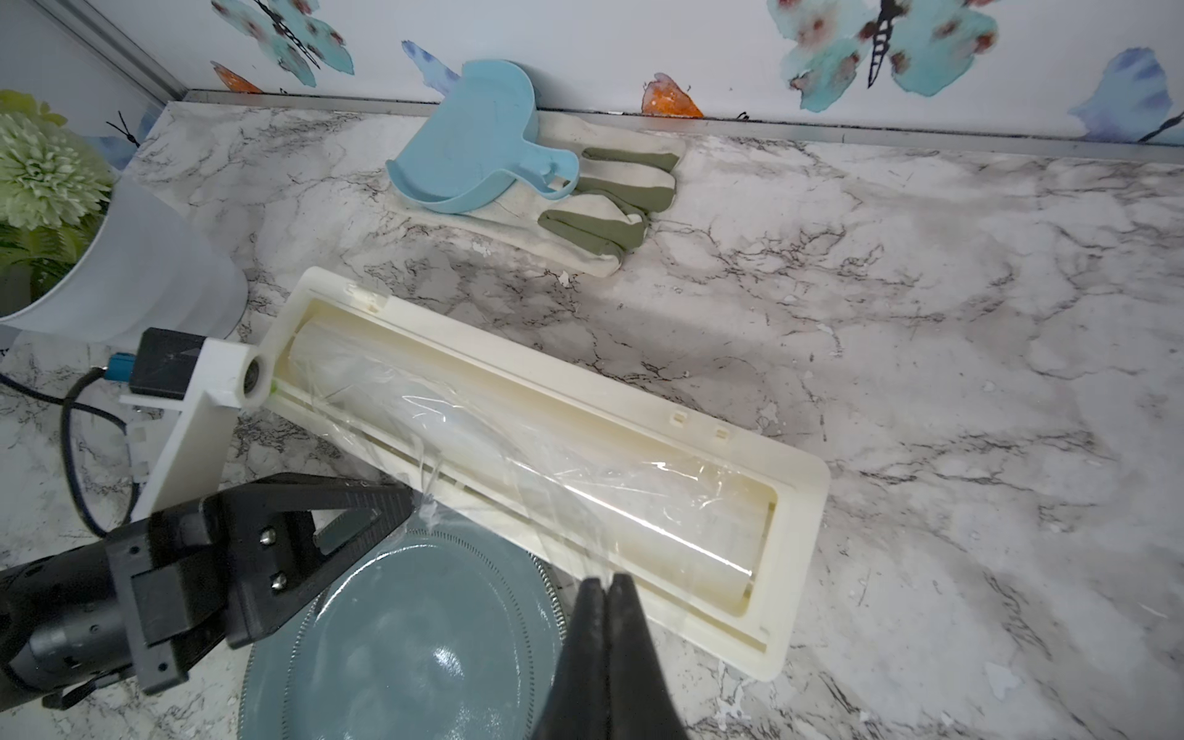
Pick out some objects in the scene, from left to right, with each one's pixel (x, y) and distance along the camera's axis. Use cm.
1. white flower pot: [145, 267], 30.4 cm
2. blue dustpan: [481, 137], 38.3 cm
3. green and white glove: [626, 177], 33.9 cm
4. cream plastic wrap dispenser: [715, 523], 18.8 cm

